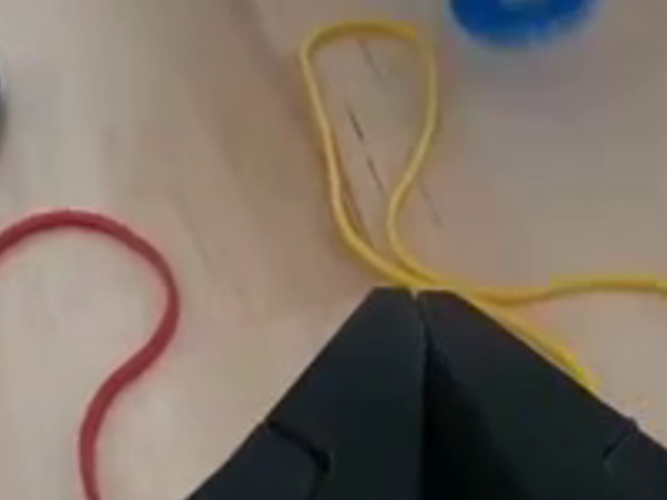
- distance from camera to pixel (185, 11): 10.4 inches.
- pixel (495, 285) depth value: 8.5 inches.
- far object pixel (638, 351) vs pixel (515, 125): Pixel (515, 125).
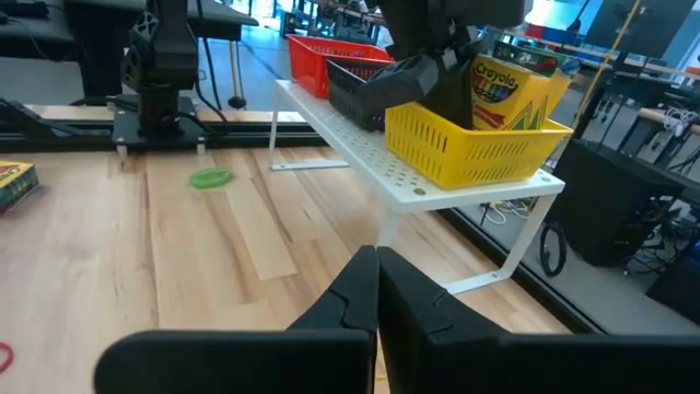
- distance from camera to pixel (638, 314): 70.0 inches.
- pixel (161, 323) depth value: 11.6 inches.
- far object pixel (41, 138) vs pixel (247, 276): Pixel (41, 138).
